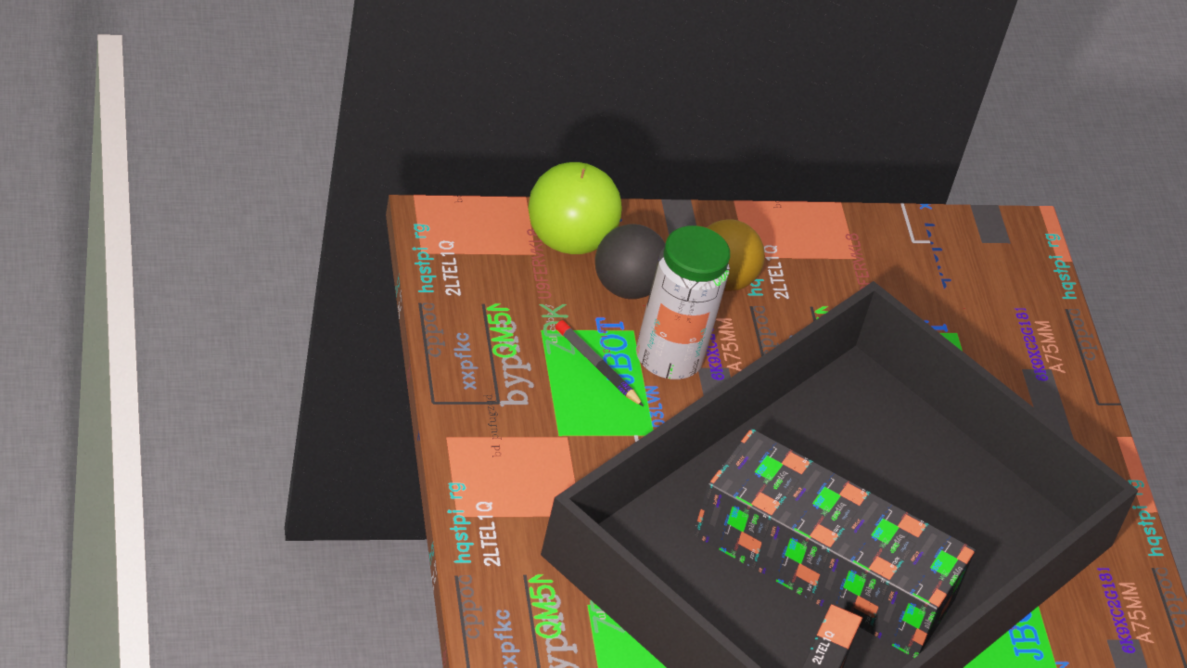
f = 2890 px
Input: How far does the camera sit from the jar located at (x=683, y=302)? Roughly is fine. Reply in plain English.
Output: 8 feet or so.
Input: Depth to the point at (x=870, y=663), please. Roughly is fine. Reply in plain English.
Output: About 8 feet from the camera.
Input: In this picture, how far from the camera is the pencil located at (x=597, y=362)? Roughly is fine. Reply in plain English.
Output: Close to 8 feet.
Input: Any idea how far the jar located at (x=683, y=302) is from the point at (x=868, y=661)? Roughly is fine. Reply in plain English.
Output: It comes to 1 foot.
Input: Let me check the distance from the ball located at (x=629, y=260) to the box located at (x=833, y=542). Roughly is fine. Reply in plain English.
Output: That's roughly 1 foot.
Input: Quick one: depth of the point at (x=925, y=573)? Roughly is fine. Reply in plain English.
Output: 8 feet or so.
